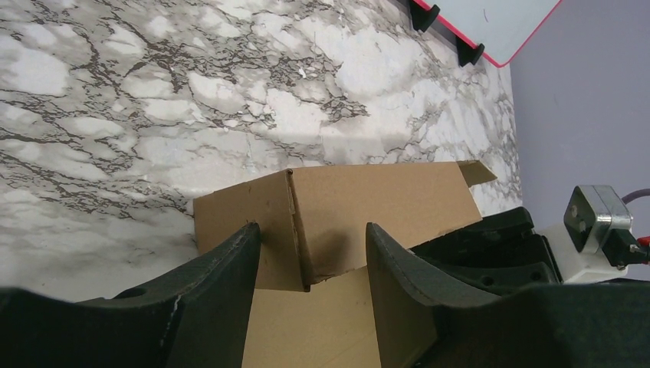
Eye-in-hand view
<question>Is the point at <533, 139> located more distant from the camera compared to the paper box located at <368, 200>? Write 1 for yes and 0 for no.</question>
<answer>1</answer>
